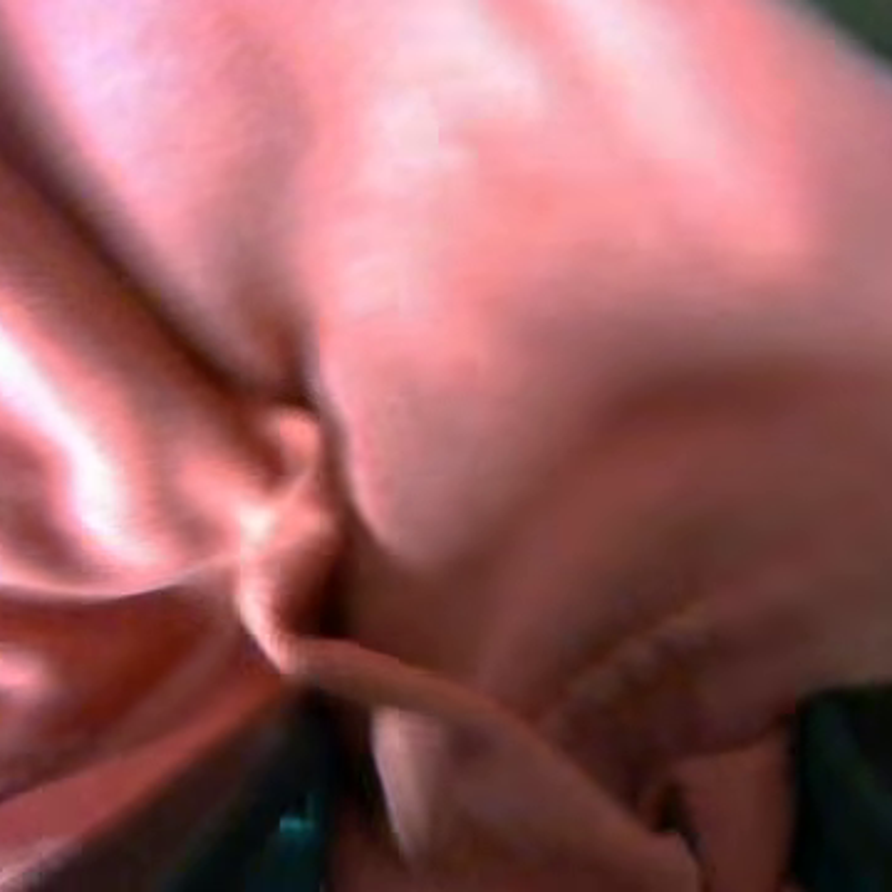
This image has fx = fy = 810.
(1) State the gripper-frame displacement from the fingertips to the red fabric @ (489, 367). I need it in centimetres. Leave out the unit. Positive means right and up and forward.
Solution: -0.7, 3.9, 1.9
